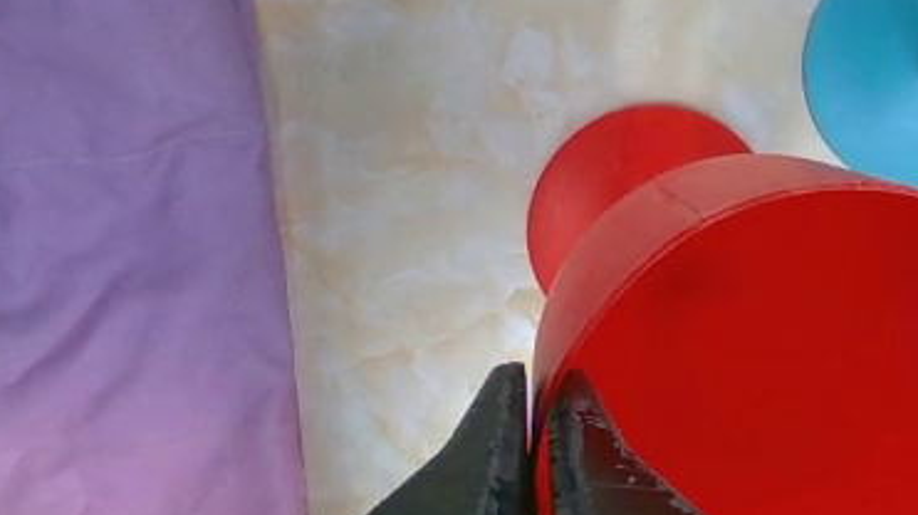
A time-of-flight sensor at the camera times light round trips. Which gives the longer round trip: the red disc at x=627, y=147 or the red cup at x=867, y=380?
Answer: The red disc
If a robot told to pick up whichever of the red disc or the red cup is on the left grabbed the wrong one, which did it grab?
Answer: The red cup
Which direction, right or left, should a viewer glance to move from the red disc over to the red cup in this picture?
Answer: Right
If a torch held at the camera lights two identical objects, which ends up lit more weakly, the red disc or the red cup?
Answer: The red disc
